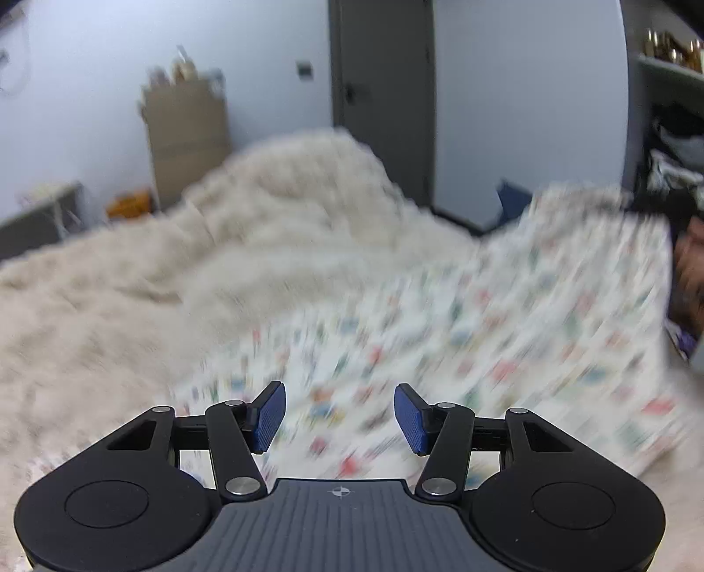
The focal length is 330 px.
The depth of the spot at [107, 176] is 1.389 metres.
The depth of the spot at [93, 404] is 0.341 metres.
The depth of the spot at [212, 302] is 0.376 metres.
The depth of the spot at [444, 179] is 2.212 metres.
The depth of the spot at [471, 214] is 2.088 metres.
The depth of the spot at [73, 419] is 0.308 metres.
